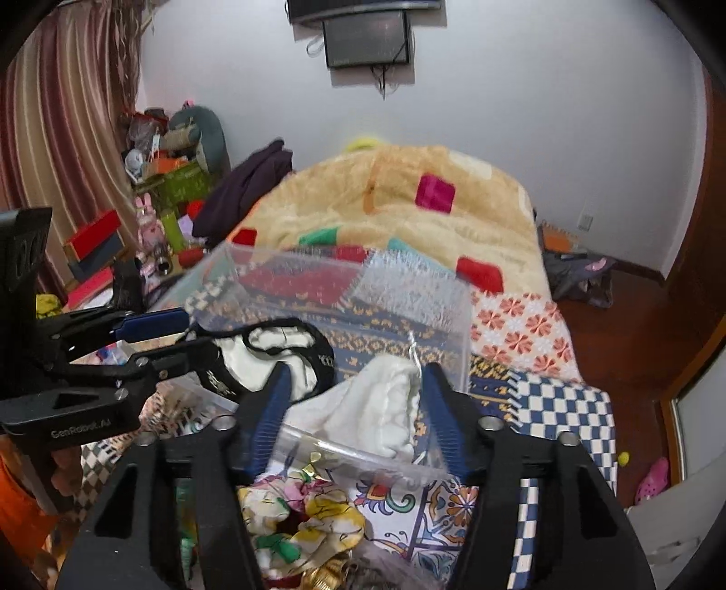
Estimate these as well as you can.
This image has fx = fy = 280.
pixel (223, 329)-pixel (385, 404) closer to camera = Pixel (385, 404).
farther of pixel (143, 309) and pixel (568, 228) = Pixel (568, 228).
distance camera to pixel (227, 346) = 252 mm.
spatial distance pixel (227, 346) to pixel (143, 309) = 603 mm.
